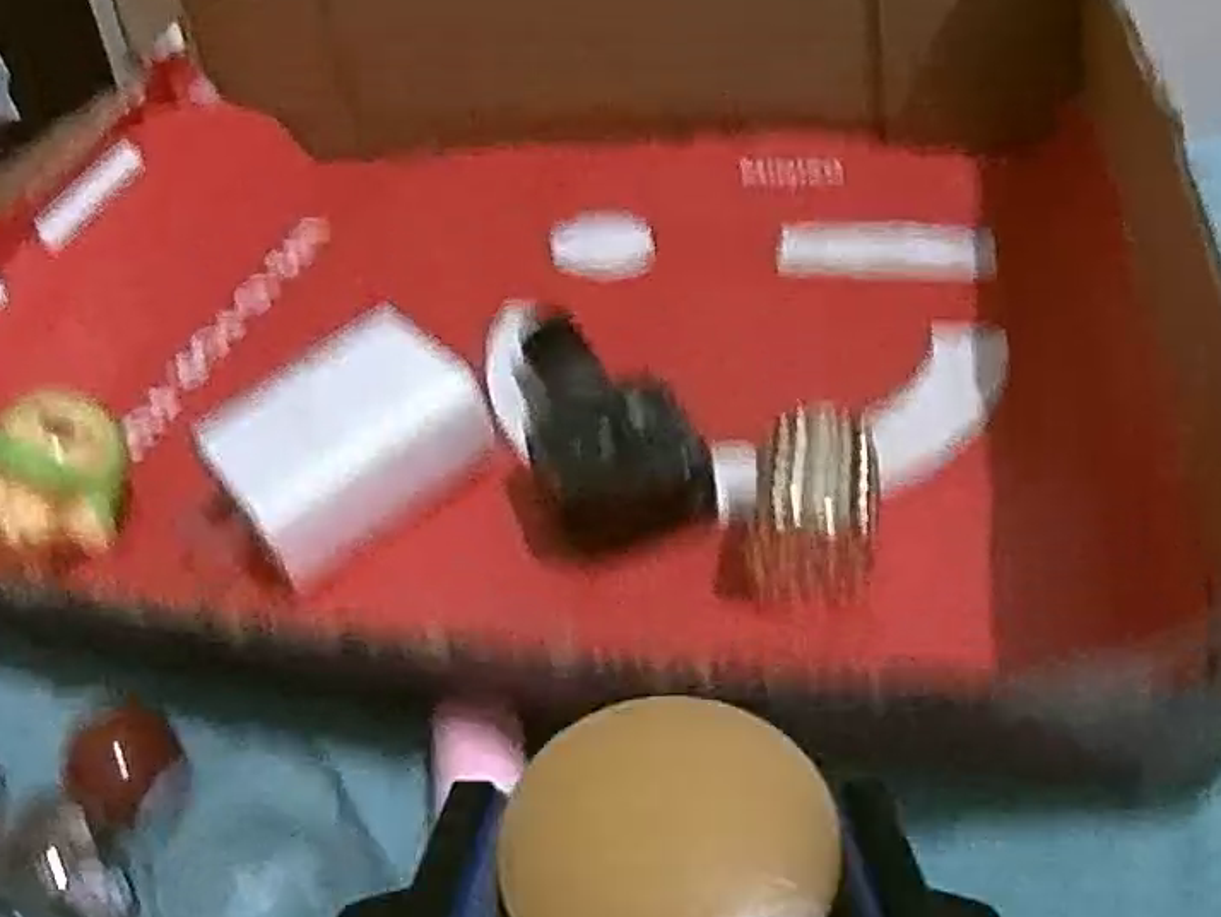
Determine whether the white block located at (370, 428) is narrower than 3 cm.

No.

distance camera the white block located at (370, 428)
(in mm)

221 mm.

